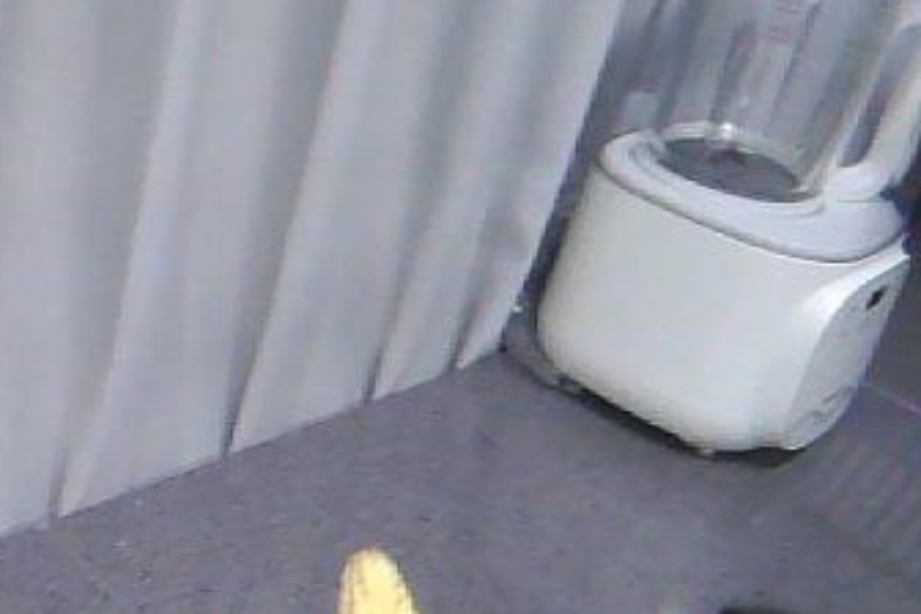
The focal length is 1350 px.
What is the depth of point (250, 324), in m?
0.808
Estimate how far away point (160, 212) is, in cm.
68.6
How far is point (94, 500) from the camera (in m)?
0.776
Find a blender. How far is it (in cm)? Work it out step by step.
Position in the image: (727, 272)
Edges: (635, 105), (901, 208)
Size in the image = √((901 - 635)² + (208 - 105)²) = 285 px
True size ≈ 20.1 cm
Distance = focal length · true size / size in the image = 1350 · 20.1 / 285 = 95.2 cm
